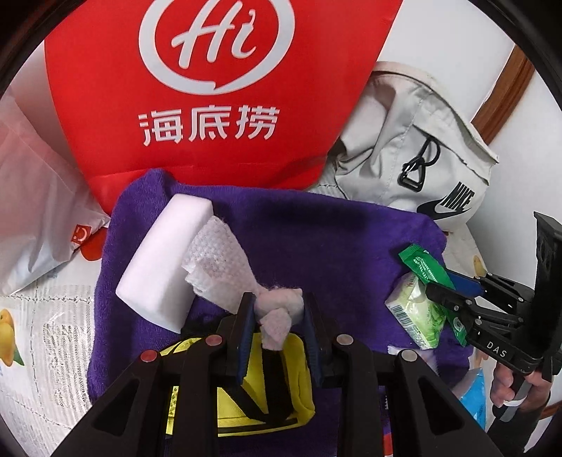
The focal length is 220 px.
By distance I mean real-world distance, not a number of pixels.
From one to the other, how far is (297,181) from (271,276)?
0.095 m

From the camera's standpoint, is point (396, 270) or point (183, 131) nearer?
point (183, 131)

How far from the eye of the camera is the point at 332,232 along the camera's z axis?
21.0 cm

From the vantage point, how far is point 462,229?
338 mm

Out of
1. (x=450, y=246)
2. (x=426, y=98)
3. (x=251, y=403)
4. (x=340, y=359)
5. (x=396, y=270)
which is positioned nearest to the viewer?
(x=340, y=359)

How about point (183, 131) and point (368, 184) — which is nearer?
point (183, 131)

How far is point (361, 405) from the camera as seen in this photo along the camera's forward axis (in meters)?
0.045

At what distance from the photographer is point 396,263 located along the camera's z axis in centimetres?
21.8

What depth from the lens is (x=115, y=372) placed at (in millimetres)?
87

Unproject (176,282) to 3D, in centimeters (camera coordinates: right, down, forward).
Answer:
(-5.5, 2.1, 10.9)

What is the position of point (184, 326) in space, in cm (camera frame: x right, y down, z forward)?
(-5.9, 5.3, 12.2)

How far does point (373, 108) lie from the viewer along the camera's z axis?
17.0cm

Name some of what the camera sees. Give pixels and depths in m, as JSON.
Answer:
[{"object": "crumpled white wipe", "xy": [225, 267], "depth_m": 0.118}, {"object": "purple towel", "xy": [316, 239], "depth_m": 0.204}]

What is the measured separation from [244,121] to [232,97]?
0.021m

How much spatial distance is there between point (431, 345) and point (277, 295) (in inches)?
6.90

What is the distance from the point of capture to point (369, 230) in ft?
0.715

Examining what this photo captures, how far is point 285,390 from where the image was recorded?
0.114m

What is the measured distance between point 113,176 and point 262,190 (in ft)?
0.422
